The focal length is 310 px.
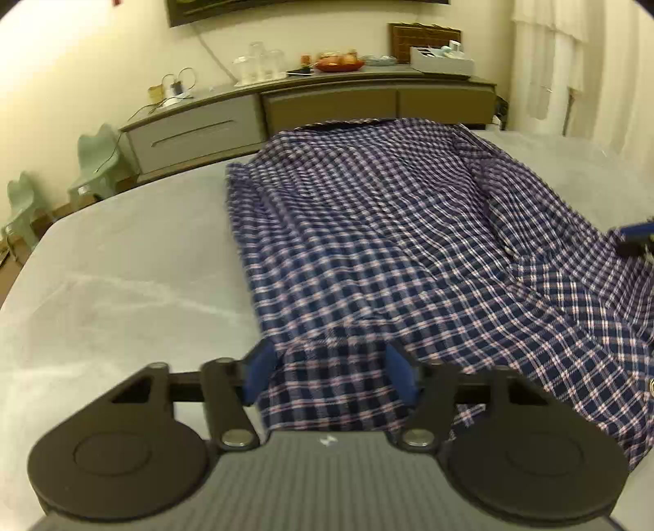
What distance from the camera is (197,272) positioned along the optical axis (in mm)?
238

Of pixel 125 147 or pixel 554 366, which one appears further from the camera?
pixel 125 147

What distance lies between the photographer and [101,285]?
9.40 inches

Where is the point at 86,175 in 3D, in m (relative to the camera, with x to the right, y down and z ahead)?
(-1.247, -0.525, 1.131)

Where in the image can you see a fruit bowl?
(339, 66)

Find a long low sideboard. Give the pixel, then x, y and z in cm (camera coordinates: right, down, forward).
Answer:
(327, 106), at (-0.6, -70.2, 111.1)

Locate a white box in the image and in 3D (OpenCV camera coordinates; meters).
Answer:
(444,61), at (0.515, -0.965, 1.037)

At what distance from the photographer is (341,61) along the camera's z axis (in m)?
1.093

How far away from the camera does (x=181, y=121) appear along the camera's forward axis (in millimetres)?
1045

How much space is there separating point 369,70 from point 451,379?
1377mm

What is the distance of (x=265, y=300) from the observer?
18.7cm

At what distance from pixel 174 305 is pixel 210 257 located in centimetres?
5.5

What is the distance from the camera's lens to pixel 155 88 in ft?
3.501

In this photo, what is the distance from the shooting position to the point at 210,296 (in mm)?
217

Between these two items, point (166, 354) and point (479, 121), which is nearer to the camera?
point (166, 354)

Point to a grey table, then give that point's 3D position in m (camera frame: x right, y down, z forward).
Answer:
[135, 278], at (-0.179, 0.001, 0.241)

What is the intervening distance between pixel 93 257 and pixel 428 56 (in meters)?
1.406

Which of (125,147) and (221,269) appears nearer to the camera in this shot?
(221,269)

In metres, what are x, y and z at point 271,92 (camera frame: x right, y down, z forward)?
(-0.232, -0.746, 1.046)

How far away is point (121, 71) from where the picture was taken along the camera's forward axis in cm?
98.7

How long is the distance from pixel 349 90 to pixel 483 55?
3.254 ft
